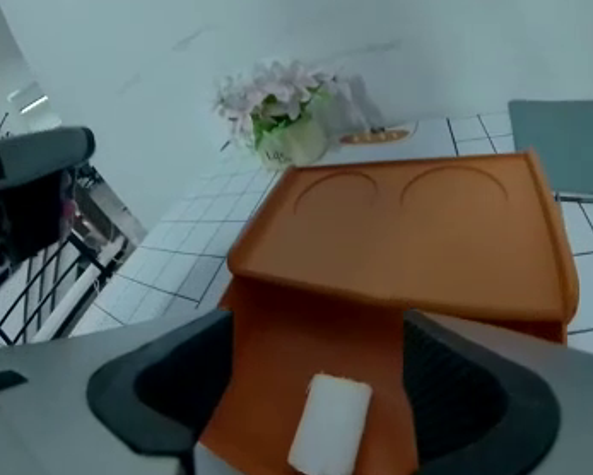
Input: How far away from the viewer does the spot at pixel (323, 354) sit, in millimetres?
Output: 218 millimetres
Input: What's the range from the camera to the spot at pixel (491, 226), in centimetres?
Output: 15 centimetres
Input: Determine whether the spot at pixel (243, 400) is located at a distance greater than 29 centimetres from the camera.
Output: nope
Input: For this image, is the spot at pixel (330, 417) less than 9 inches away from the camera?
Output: yep
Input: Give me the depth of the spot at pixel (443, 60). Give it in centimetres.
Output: 30 centimetres
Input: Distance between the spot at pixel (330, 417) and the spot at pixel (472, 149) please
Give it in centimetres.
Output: 35 centimetres
